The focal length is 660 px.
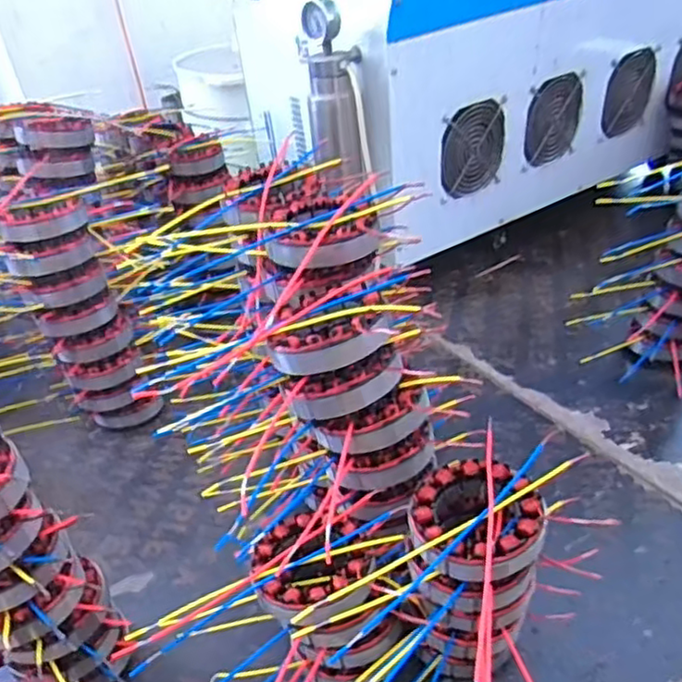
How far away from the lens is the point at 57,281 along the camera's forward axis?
705 millimetres

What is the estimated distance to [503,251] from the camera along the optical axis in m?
1.115

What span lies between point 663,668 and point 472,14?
0.774 m

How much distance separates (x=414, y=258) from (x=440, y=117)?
173 millimetres

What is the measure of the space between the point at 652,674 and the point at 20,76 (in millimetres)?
1502

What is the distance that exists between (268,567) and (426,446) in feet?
0.484

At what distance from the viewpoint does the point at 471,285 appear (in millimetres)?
1015

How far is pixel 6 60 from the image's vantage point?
1.435 meters

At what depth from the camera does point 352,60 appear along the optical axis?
0.895m

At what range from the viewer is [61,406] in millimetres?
810

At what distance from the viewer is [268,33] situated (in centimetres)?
104.0

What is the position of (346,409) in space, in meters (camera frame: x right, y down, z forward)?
(0.004, 0.052, 0.440)

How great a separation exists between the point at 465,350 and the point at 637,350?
205 mm

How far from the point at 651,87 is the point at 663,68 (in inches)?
1.16

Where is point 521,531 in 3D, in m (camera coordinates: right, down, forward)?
(0.114, 0.124, 0.396)

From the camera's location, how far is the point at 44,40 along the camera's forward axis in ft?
4.729

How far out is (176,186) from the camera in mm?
895

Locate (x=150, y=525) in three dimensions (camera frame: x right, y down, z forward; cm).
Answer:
(-19.4, 19.4, 64.4)
